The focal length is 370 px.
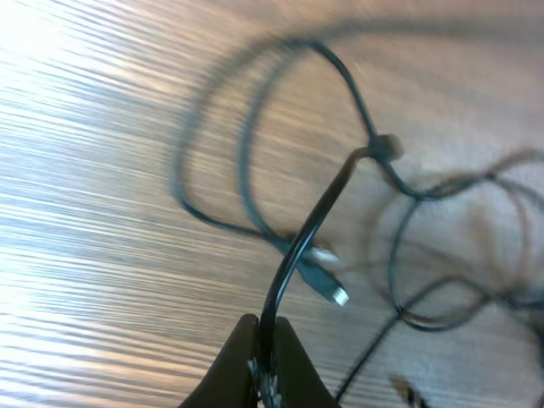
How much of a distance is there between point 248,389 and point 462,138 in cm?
19.7

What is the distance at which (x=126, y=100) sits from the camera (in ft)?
0.563

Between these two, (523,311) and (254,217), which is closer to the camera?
(254,217)

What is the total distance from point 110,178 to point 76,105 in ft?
0.119

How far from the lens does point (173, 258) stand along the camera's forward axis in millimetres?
193

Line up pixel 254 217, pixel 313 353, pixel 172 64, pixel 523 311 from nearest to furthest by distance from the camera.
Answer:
pixel 172 64, pixel 254 217, pixel 313 353, pixel 523 311

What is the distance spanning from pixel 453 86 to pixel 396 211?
7.6cm

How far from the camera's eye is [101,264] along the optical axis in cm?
18.6

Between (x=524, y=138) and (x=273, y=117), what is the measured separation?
15.4 cm

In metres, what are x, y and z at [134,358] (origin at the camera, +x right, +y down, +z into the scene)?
(-0.076, 0.086, 0.201)

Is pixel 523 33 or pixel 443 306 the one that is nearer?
pixel 523 33

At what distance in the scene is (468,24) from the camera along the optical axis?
0.646ft

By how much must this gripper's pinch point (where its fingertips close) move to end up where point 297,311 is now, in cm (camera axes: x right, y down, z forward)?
(1.7, 2.9, 12.0)

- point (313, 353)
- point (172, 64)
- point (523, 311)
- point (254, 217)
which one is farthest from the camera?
point (523, 311)

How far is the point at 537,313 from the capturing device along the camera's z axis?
25.3 centimetres

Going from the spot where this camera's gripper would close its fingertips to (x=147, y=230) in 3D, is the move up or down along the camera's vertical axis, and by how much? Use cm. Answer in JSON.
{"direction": "up", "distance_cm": 2.0}

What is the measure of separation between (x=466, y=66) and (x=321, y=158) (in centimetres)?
9.6

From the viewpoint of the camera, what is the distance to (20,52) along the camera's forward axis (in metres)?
0.159

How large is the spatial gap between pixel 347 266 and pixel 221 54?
13.4 centimetres

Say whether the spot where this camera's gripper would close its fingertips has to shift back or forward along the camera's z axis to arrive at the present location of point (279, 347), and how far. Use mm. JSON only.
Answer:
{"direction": "back", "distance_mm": 21}

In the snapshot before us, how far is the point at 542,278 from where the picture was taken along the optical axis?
247 millimetres

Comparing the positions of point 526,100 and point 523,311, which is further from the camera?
point 523,311

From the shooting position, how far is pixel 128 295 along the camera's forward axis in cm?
19.2

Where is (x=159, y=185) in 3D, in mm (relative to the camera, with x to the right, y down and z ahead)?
(-56, -9, 183)

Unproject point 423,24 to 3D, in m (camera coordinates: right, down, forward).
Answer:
(0.079, -0.094, 0.192)

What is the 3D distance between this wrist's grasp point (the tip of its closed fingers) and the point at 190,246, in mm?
107

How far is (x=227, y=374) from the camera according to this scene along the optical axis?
0.208 feet
